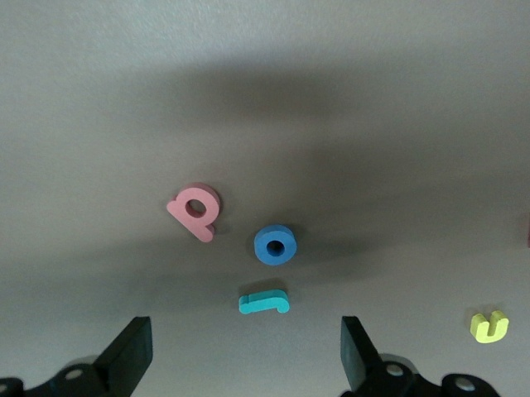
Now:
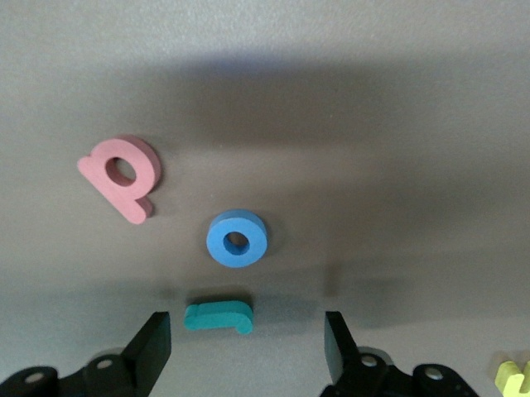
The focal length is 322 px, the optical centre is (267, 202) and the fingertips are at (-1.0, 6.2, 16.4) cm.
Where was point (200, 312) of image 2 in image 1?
[250, 300]
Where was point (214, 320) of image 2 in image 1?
[261, 304]
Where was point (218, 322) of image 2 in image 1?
[264, 306]
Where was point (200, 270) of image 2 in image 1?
[251, 268]
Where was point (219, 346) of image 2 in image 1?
[264, 323]
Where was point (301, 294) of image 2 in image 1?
[322, 279]
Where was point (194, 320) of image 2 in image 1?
[246, 306]
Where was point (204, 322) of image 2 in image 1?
[254, 306]
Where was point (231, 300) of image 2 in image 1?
[272, 289]
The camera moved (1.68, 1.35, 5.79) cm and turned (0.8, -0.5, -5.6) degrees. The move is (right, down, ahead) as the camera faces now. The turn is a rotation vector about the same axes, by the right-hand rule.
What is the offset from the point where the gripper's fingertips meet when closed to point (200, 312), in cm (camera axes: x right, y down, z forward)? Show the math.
Same point in image 1: (250, 300)
Lens distortion: small
With the camera's turn undone = (250, 300) rotated by (-0.8, 0.5, 5.6) degrees = (243, 303)
Parallax in x = 243 − 200 = 43 px
Pixels from centre = 243 − 267 = -24 px
Depth = (focal length × move right − pixels from centre × move ahead) / parallax = (322 × 1.68 − (-24) × 5.79) / 43 = (540.96 − (-138.96)) / 43 = 679.92 / 43 = 15.8 cm
Right of the camera = (x − centre x) × depth / focal length = (200 − 267) × 15.8 / 322 = -3.3 cm
Down from the camera = (y − centre y) × depth / focal length = (312 − 202) × 15.8 / 322 = 5.4 cm
Offset = (right, down, depth) − fingertips = (-3.3, 5.4, 15.8) − (-1.0, 6.2, 16.4) = (-2.3, -0.8, -0.6) cm
Would closing now pinch that exact spot? maybe
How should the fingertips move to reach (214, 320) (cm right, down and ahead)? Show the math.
Same point in image 1: (261, 304)
Lens distortion: small
With the camera's turn undone = (261, 304) rotated by (-0.8, 0.5, 5.6) degrees = (254, 308)
Parallax in x = 254 − 214 = 40 px
Pixels from centre = 254 − 267 = -13 px
Depth = (focal length × move right − pixels from centre × move ahead) / parallax = (322 × 1.68 − (-13) × 5.79) / 40 = (540.96 − (-75.27)) / 40 = 616.23 / 40 = 15.4 cm
Right of the camera = (x − centre x) × depth / focal length = (214 − 267) × 15.4 / 322 = -2.5 cm
Down from the camera = (y − centre y) × depth / focal length = (320 − 202) × 15.4 / 322 = 5.6 cm
Offset = (right, down, depth) − fingertips = (-2.5, 5.6, 15.4) − (-1.0, 6.2, 16.4) = (-1.5, -0.6, -1.0) cm
Would closing now pinch that exact spot? yes
